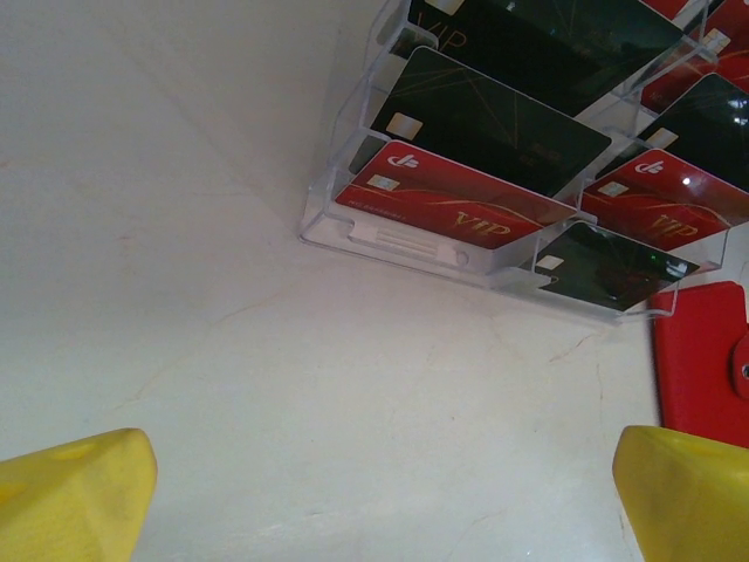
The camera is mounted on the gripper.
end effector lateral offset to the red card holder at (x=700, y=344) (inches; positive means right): 7.7
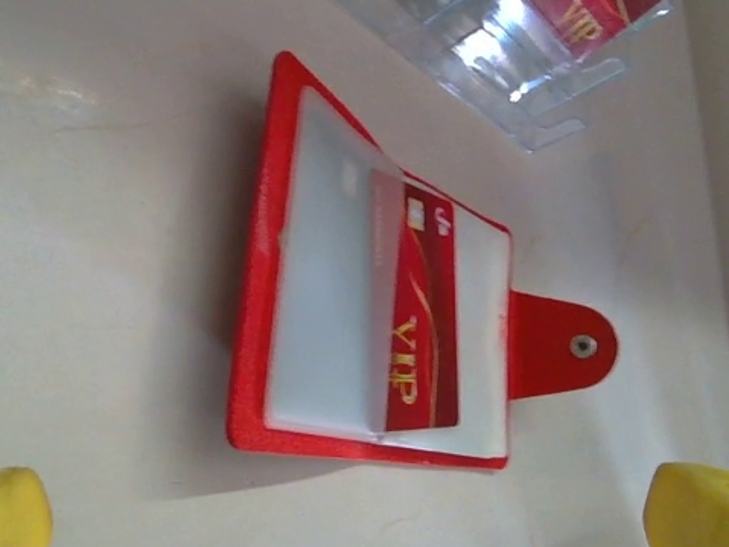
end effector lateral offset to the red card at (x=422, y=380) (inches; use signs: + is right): 1.1
